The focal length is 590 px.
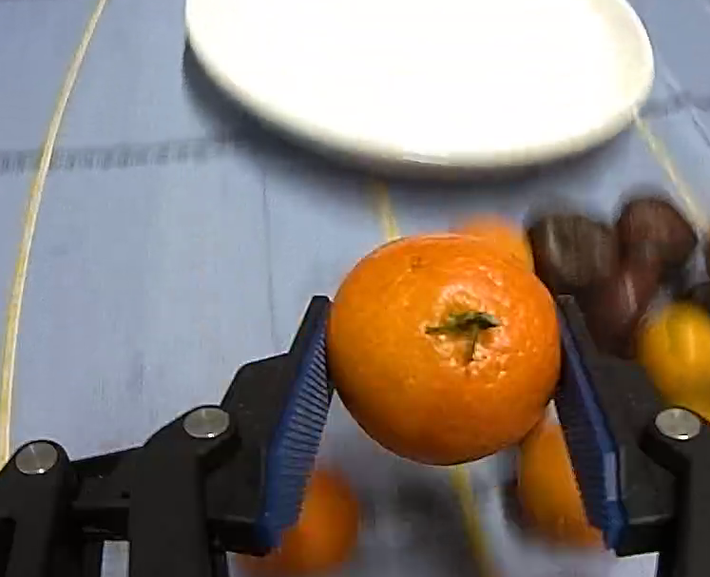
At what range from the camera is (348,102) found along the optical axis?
275 millimetres

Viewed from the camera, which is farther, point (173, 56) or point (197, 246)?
point (173, 56)

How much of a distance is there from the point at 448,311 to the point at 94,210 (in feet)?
0.64

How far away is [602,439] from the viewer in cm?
7.8

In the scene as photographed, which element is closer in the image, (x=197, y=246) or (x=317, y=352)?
(x=317, y=352)

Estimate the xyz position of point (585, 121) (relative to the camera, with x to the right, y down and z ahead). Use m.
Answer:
(0.104, -0.074, 0.242)

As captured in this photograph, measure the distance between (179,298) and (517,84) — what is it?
0.21 metres

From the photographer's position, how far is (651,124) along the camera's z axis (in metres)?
0.29

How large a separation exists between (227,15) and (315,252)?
0.15 meters

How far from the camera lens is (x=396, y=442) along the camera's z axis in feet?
0.34

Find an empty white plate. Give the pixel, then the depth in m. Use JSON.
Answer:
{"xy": [421, 33], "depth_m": 0.314}

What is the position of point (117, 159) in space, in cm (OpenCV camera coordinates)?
(-11.3, -5.5, 25.4)

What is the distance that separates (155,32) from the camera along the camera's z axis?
1.010ft

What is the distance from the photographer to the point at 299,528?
0.15 metres

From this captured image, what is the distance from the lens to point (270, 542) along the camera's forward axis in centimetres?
7.3

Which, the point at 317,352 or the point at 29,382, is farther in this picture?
the point at 29,382

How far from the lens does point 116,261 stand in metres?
0.23

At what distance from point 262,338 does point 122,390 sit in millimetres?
56
